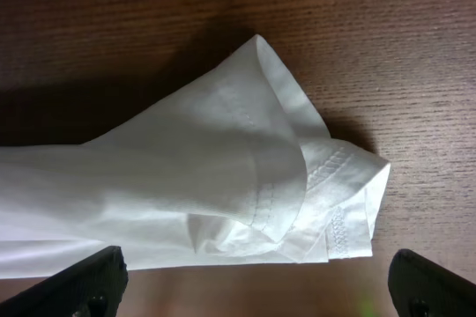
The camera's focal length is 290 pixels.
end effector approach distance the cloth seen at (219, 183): 40 millimetres.
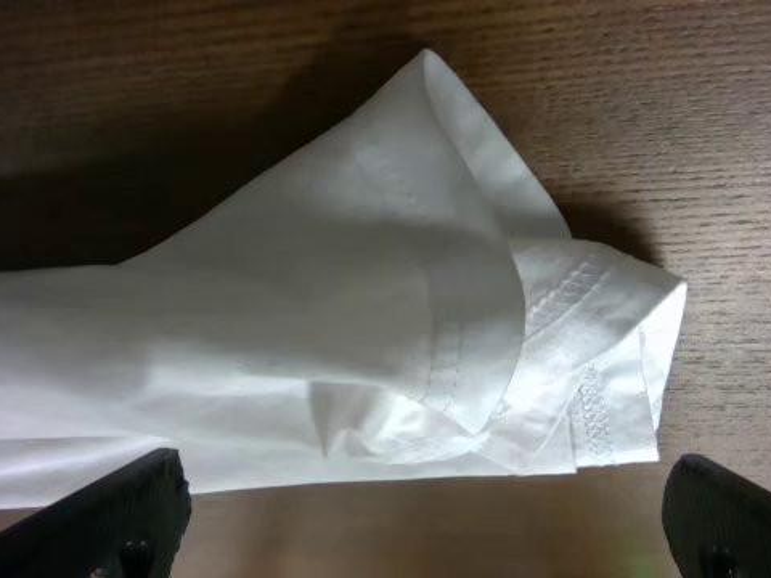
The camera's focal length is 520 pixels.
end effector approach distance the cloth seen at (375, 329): 39 millimetres.
